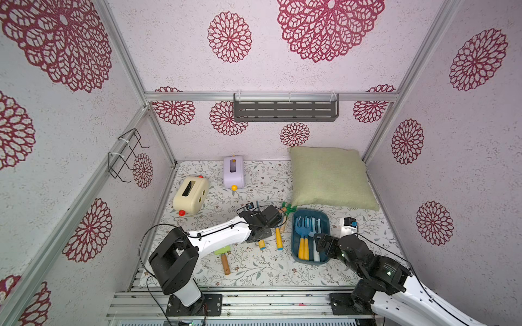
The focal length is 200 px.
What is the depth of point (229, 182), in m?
1.05
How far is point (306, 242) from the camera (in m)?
0.89
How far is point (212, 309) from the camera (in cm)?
74.6
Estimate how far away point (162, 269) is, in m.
0.45
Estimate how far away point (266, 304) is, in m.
0.77
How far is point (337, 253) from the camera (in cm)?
65.7
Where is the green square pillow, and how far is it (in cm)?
(326, 177), 99.6 cm
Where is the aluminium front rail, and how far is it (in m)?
(257, 302), 0.770 m
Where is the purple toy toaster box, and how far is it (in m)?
(233, 175), 1.050 m
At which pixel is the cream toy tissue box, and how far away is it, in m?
(190, 193), 0.970 m
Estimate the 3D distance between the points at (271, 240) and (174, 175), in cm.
69.2
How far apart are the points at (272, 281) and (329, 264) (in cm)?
25.2
